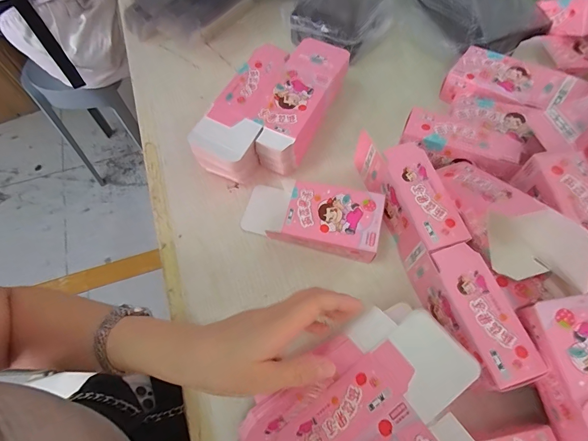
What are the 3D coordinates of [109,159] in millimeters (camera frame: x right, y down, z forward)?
(-742, -243, 1386)

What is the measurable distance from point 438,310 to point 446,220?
92 millimetres

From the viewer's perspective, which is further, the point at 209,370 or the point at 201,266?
the point at 201,266

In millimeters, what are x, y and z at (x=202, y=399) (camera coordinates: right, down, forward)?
(-93, 182, 350)

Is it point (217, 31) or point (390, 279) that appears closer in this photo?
point (390, 279)

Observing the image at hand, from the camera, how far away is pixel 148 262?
121.6 centimetres

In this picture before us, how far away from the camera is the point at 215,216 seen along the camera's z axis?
1.443 feet

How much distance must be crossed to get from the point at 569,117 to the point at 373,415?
364mm

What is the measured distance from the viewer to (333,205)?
0.390 m

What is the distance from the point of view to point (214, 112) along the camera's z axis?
418mm

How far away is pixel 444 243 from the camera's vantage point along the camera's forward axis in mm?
341

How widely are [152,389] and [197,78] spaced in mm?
466

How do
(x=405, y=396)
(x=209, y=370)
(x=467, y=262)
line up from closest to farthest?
(x=209, y=370) → (x=405, y=396) → (x=467, y=262)

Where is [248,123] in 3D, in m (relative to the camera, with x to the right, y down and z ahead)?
(-0.054, -0.115, 0.412)

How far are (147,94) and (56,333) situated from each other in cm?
39.3

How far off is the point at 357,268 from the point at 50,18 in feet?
3.082

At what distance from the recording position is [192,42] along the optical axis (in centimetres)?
55.6

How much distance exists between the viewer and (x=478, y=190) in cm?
33.6

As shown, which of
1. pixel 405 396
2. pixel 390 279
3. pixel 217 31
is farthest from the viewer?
pixel 217 31

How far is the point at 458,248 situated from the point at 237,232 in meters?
0.246

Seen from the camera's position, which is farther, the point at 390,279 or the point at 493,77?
the point at 493,77

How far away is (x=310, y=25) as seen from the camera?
0.524 m

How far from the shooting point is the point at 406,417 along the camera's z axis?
0.269m
